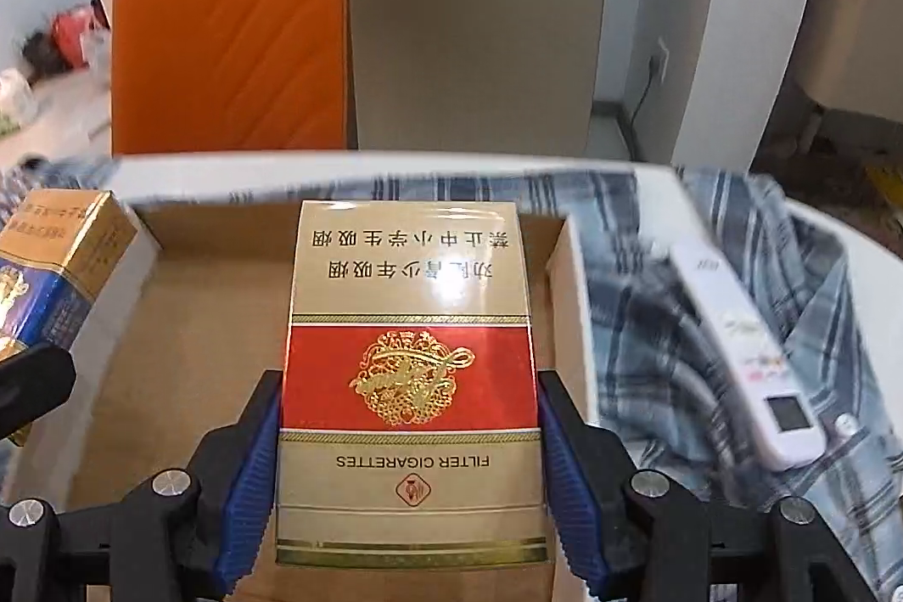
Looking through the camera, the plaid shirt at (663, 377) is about 21.2 cm away.
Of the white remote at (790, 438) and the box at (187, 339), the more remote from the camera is the box.
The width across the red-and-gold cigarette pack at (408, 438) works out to 5.5 cm.
